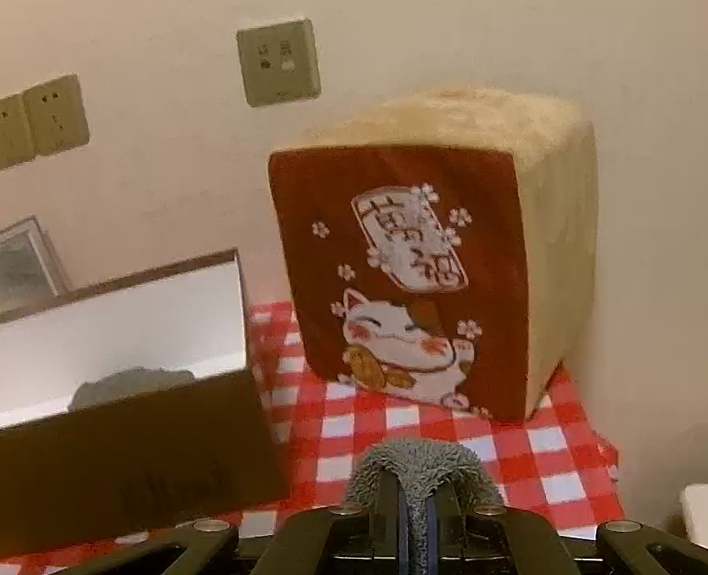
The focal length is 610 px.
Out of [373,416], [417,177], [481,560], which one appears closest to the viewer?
[481,560]

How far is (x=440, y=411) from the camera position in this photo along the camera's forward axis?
1.648 ft

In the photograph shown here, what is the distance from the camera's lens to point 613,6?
1.933 ft

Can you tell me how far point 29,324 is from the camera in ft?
1.935

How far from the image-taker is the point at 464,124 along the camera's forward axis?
0.438m

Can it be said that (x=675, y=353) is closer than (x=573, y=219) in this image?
No

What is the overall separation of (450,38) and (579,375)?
47.2 cm

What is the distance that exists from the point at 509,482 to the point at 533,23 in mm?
486

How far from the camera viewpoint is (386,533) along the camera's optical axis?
0.095 m

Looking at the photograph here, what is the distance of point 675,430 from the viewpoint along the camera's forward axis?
812 mm

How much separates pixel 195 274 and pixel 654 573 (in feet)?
1.914

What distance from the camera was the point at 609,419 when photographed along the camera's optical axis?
2.658ft

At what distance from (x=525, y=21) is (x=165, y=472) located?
0.570 m

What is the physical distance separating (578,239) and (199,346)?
0.401 m

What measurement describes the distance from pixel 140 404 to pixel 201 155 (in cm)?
40.0

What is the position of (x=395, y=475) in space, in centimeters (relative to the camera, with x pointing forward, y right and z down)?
(11.9, 0.8, 3.8)

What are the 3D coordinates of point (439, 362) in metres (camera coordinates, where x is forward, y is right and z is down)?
(0.483, 0.068, 0.060)

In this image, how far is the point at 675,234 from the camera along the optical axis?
27.21 inches

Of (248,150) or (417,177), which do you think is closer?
(417,177)

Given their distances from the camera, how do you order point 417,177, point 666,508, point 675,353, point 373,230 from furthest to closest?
point 666,508
point 675,353
point 373,230
point 417,177

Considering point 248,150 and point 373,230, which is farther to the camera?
point 248,150

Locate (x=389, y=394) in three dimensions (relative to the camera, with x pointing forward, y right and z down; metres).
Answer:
(0.532, 0.031, 0.094)

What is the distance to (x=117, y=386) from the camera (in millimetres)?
583
